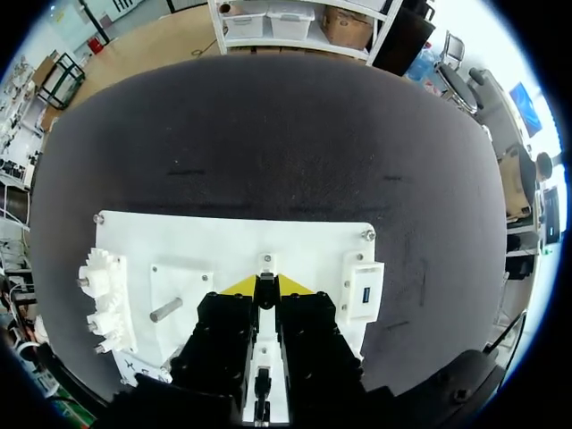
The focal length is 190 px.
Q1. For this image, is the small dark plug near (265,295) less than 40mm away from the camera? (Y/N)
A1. N

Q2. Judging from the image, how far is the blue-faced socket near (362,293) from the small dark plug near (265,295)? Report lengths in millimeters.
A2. roughly 78mm

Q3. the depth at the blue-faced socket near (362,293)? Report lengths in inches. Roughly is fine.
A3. 5in from the camera.

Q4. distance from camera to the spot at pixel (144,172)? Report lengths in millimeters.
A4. Approximately 161mm.

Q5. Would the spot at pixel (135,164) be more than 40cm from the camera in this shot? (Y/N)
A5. N

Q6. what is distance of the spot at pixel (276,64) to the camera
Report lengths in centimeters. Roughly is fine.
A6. About 18cm.

